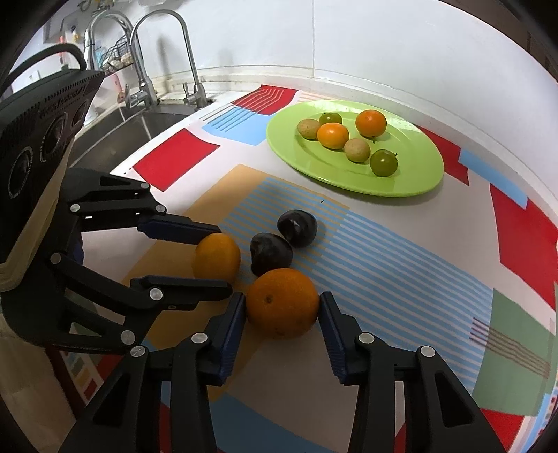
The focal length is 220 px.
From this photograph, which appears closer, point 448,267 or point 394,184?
point 448,267

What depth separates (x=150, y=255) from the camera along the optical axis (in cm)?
16.0

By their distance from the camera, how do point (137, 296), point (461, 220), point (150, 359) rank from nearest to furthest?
point (150, 359) → point (137, 296) → point (461, 220)

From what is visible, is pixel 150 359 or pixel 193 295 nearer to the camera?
pixel 150 359

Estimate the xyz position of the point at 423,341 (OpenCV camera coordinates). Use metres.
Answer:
(0.097, 0.070, 0.112)

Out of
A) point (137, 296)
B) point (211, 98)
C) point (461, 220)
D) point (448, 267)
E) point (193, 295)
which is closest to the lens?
point (137, 296)

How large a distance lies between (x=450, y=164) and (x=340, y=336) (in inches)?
11.37

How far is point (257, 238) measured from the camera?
13.8 centimetres

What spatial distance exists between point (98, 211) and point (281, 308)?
0.121 meters

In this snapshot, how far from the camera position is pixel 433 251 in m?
0.150

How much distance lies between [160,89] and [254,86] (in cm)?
43.1

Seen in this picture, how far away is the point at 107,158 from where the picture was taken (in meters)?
0.446

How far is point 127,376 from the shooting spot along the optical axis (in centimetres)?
4.8

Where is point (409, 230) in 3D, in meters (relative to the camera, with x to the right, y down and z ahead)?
(0.110, -0.008, 0.163)

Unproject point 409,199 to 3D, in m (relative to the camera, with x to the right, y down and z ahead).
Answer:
(0.126, -0.039, 0.183)

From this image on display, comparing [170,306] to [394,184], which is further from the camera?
[394,184]

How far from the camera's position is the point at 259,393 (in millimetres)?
104

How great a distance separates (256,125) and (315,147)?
0.346 feet

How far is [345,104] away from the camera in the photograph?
273mm

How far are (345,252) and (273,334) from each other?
84mm

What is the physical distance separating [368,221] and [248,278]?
108mm

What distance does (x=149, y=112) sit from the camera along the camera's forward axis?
44.9 centimetres

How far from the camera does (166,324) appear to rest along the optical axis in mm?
128

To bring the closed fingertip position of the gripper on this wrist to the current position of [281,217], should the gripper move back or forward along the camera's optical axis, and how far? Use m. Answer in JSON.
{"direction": "forward", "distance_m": 0.023}

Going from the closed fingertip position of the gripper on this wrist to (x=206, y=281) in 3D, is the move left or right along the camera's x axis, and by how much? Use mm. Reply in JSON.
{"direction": "left", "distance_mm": 43}

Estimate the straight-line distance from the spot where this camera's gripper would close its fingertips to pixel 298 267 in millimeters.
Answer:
29

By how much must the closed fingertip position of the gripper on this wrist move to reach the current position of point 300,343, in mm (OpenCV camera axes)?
(10, 27, -8)
